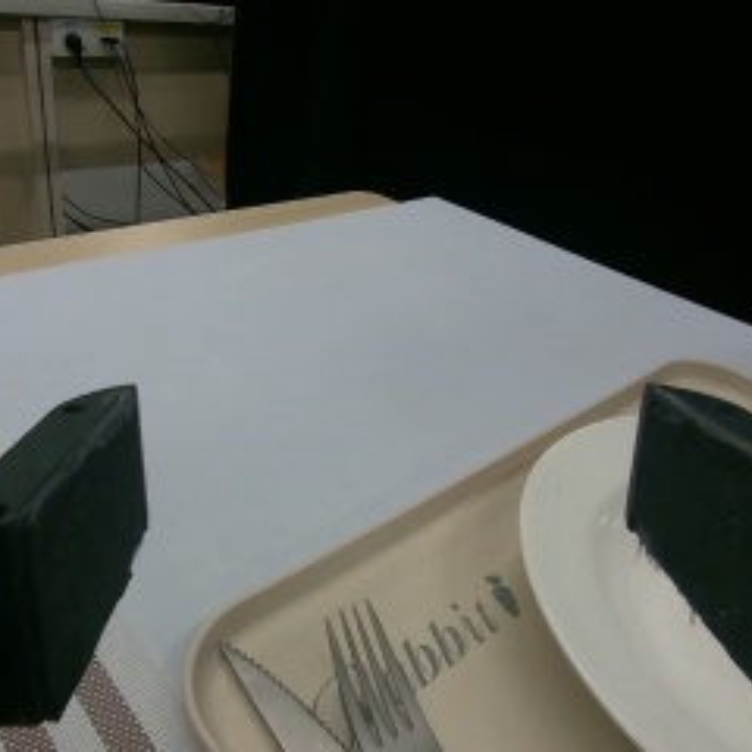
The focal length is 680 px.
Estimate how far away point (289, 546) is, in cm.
27.5
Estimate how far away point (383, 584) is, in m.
0.259
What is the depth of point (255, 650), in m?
0.229
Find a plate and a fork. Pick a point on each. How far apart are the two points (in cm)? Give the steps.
Plate: at (675, 694), depth ≈ 22.7 cm
Fork: at (380, 706), depth ≈ 21.7 cm
Offset in the image plane ≈ 10.0 cm
Depth offset = 22.7 - 21.7 = 1.0 cm
Total distance = sqrt(offset in the image plane^2 + depth offset^2) = sqrt(10.0^2 + 1.0^2) = 10.0 cm
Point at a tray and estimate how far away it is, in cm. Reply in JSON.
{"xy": [430, 565], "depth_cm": 27.0}
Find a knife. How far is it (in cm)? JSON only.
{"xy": [280, 715], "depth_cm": 20.9}
